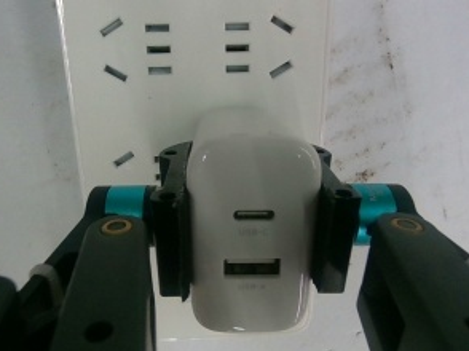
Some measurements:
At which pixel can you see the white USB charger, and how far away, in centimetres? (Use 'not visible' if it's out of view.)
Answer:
(251, 238), 9.0 cm
